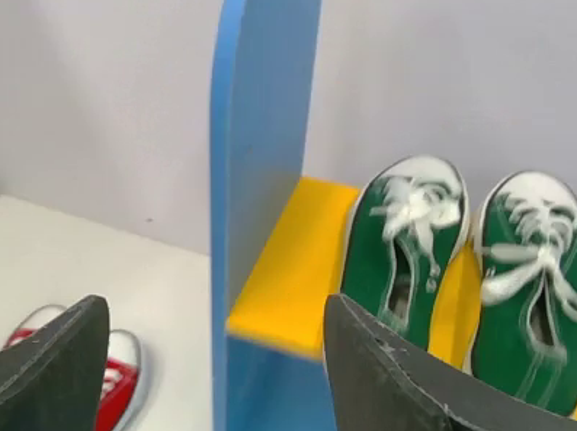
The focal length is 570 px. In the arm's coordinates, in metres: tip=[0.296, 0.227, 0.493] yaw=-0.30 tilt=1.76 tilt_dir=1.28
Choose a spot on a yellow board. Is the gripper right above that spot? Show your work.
Yellow board: at (276, 314)
Going straight down, the gripper lands: below the picture
Gap right in the picture ≈ 0.045 m
Gap up in the picture ≈ 0.180 m
Picture right, in the arm's axes = (cos(yaw), sin(yaw)) = (cos(-0.30), sin(-0.30)) = (0.955, -0.296)
Picture up, in the arm's axes = (-sin(yaw), cos(yaw)) = (0.296, 0.955)
Move = gap right × picture right + gap up × picture up = 0.045 × (0.955, -0.296) + 0.180 × (0.296, 0.955) = (0.096, 0.159) m
Goal = tip + move = (0.296, 0.227) + (0.096, 0.159) = (0.392, 0.386) m
Distance to move = √(0.096² + 0.159²) = 0.186 m
Lined up (within 0.02 m)? 0.186 ≥ 0.02, so no
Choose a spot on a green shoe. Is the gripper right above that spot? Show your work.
Green shoe: at (409, 230)
Going straight down, the gripper lands: below the picture
Gap right in the picture ≈ 0.127 m
Gap up in the picture ≈ 0.189 m
Picture right, in the arm's axes = (cos(yaw), sin(yaw)) = (cos(-0.30), sin(-0.30)) = (0.955, -0.296)
Picture up, in the arm's axes = (-sin(yaw), cos(yaw)) = (0.296, 0.955)
Move = gap right × picture right + gap up × picture up = 0.127 × (0.955, -0.296) + 0.189 × (0.296, 0.955) = (0.177, 0.143) m
Goal = tip + move = (0.296, 0.227) + (0.177, 0.143) = (0.473, 0.370) m
Distance to move = √(0.177² + 0.143²) = 0.228 m
Lined up (within 0.02 m)? 0.228 ≥ 0.02, so no
